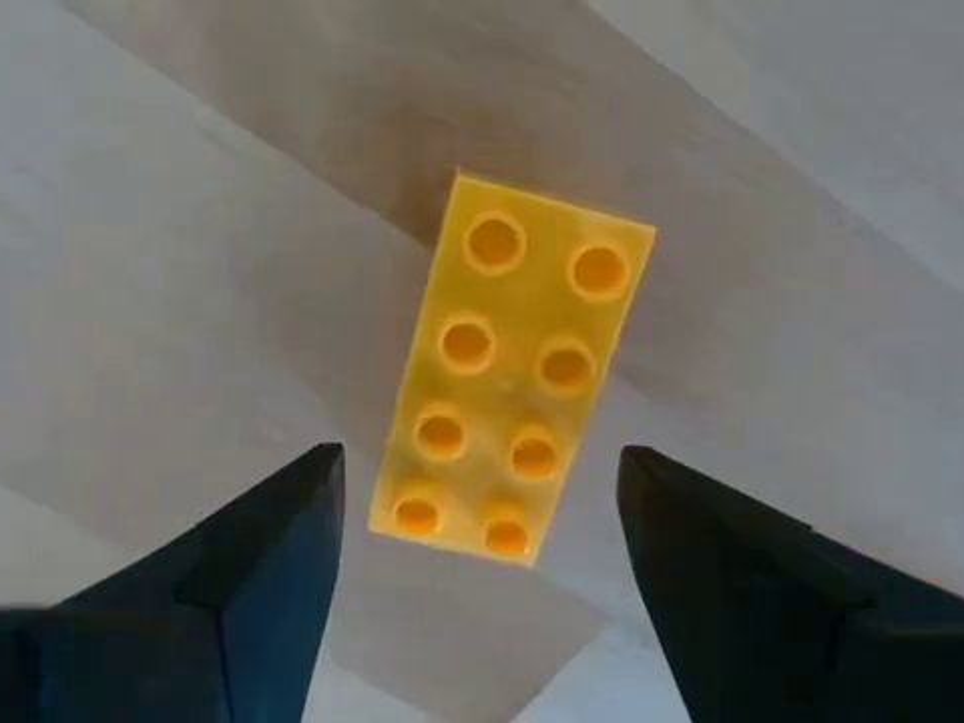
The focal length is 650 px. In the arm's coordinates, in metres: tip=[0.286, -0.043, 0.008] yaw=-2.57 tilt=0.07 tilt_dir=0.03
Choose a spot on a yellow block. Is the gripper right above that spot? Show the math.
Yellow block: at (541, 260)
Where the gripper would land: (488, 452)
Gap right in the picture ≈ 0.008 m
Gap up in the picture ≈ 0.034 m
Picture right, in the arm's axes = (cos(yaw), sin(yaw)) = (cos(-2.57), sin(-2.57)) = (-0.841, -0.541)
Picture up, in the arm's axes = (-sin(yaw), cos(yaw)) = (0.541, -0.841)
Move = gap right · picture right + gap up · picture up = 0.008 · (-0.841, -0.541) + 0.034 · (0.541, -0.841) = (0.012, -0.033) m
Target = tip + move = (0.286, -0.043) + (0.012, -0.033) = (0.298, -0.076) m
Distance to move = √(0.012² + (-0.033)²) = 0.035 m
Lined up (within 0.02 m)? 0.035 ≥ 0.02, so no
